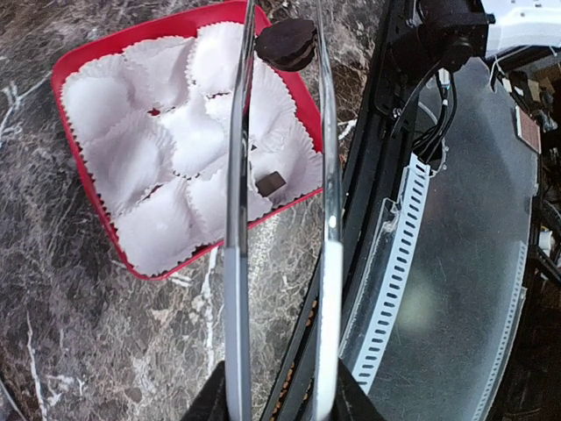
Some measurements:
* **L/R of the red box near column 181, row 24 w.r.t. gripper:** Left
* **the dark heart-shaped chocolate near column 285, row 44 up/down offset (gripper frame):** Up: 10 cm
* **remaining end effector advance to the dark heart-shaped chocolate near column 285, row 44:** 7 cm
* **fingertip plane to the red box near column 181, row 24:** 20 cm
